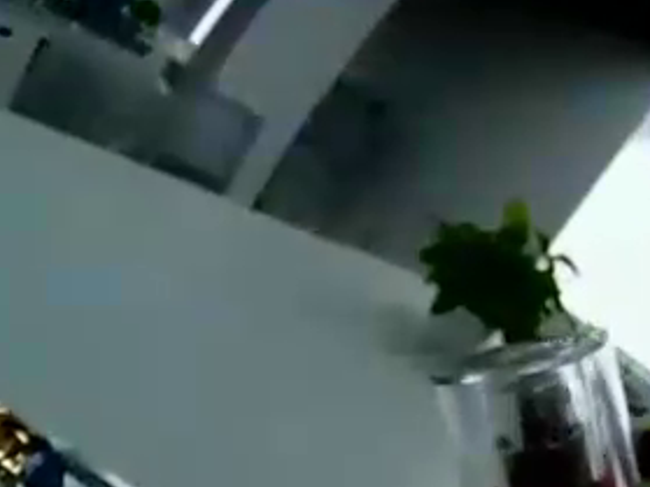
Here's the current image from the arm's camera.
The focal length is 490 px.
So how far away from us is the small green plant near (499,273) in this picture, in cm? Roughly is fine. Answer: 100 cm
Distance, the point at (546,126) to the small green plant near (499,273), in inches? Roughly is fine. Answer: 75 in
